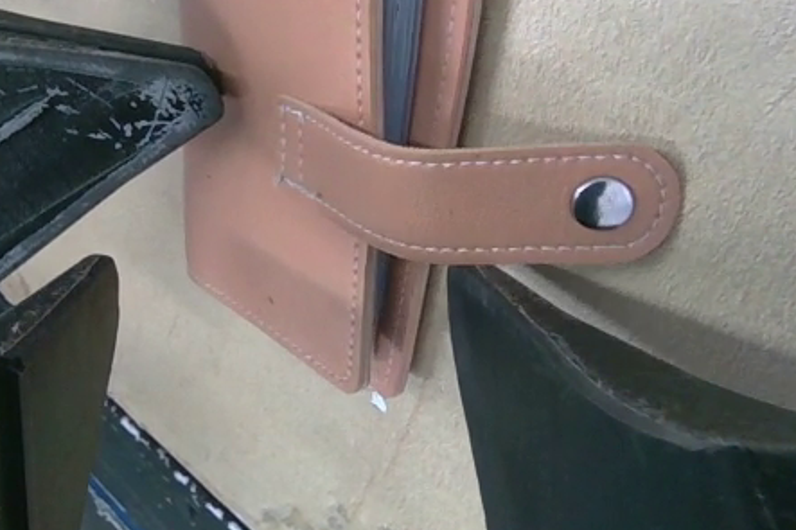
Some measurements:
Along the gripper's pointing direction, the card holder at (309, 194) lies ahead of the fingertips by 1.7 centimeters.
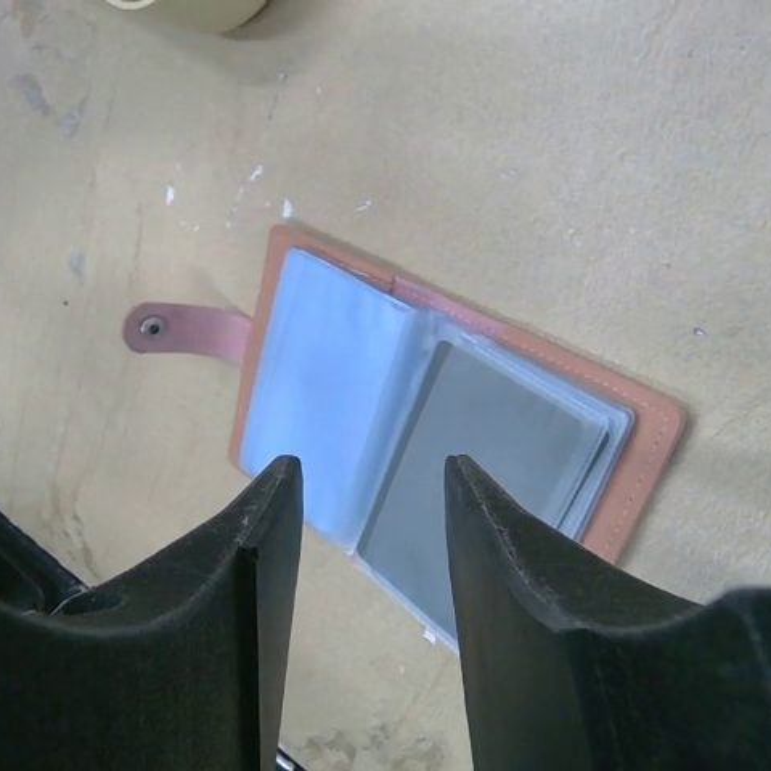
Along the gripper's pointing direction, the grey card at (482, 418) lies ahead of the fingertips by 4.6 centimeters.
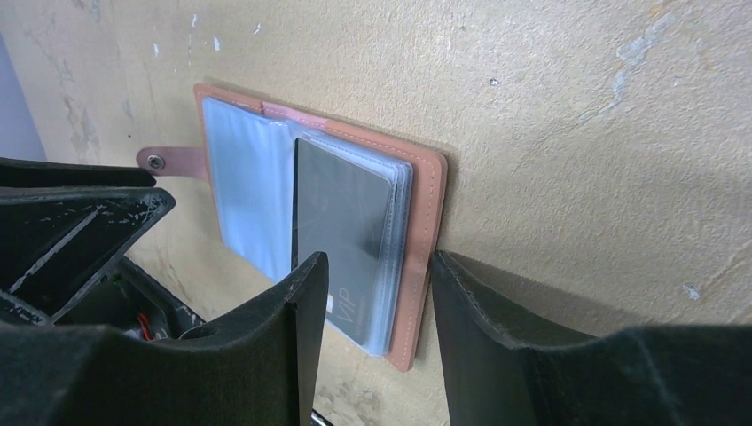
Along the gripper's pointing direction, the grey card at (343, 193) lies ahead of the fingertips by 2.5 centimeters.
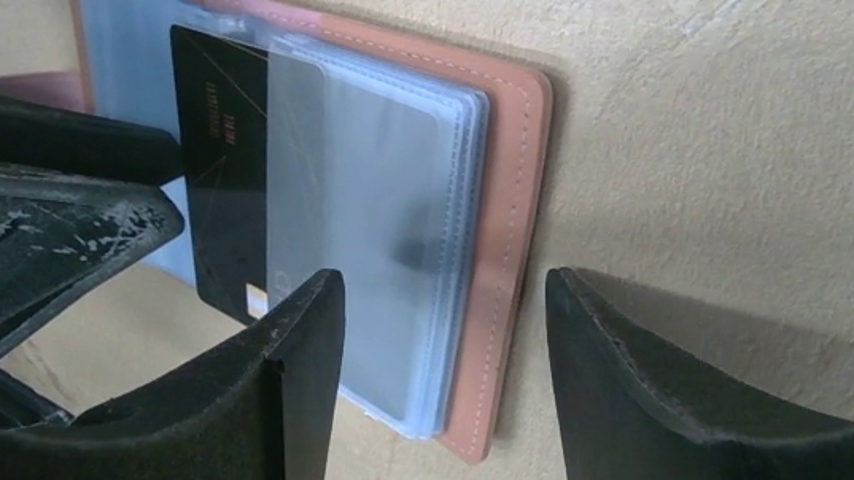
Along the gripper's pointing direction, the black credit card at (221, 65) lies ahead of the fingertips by 5.4 centimeters.
